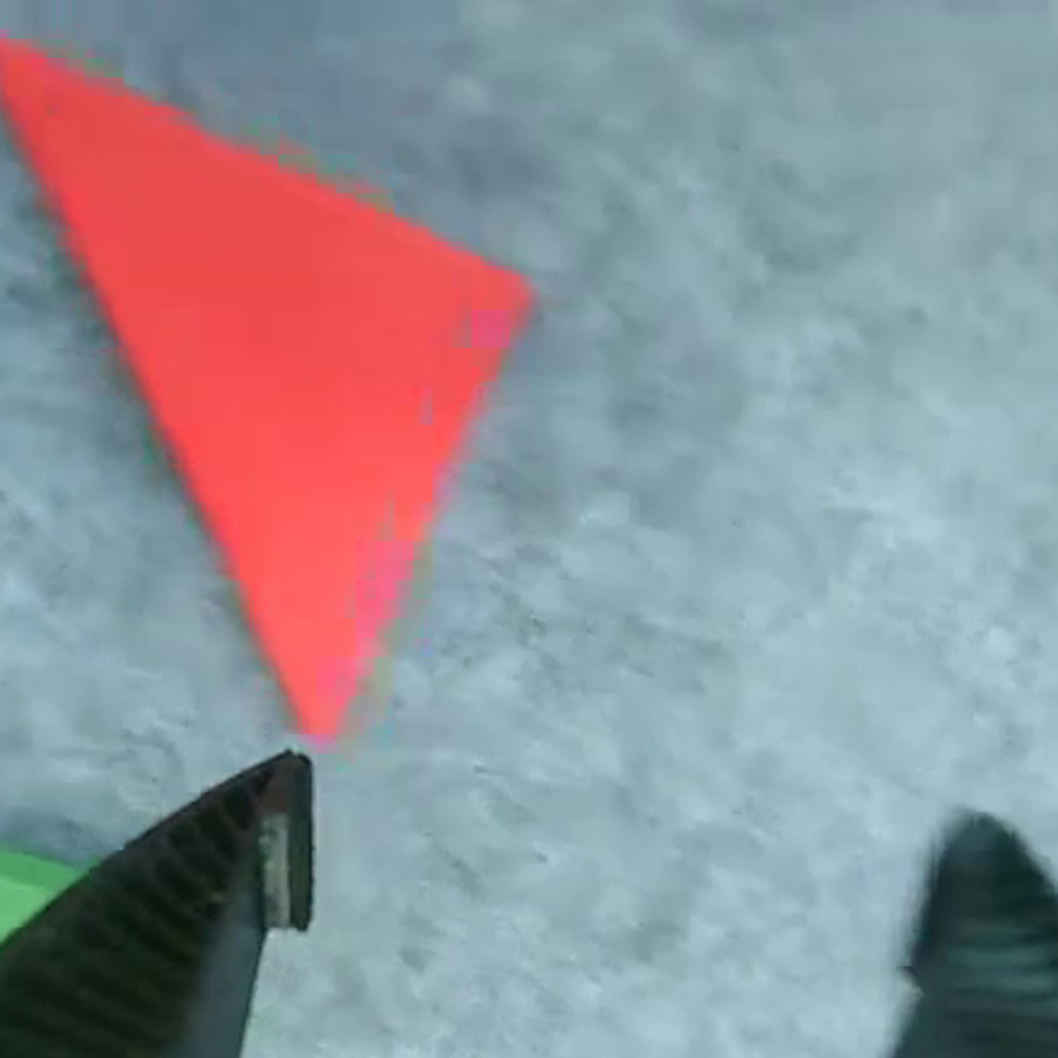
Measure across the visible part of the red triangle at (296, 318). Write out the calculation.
Physical size ≈ 4.5 cm
Edge pixels: (143, 392), (452, 244)
Apparent size = √((452 − 143)² + (392 − 244)²) = 343 px
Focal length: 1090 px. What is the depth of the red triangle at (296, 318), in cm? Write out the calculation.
Distance = focal length × physical size / apparent size = 1090 × 4.5 / 343 = 14.3 cm
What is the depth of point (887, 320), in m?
0.147
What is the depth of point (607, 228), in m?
0.142
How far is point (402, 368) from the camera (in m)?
0.146
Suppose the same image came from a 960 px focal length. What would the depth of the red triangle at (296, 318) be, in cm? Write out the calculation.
Distance = focal length × physical size / apparent size = 960 × 4.5 / 343 = 12.6 cm
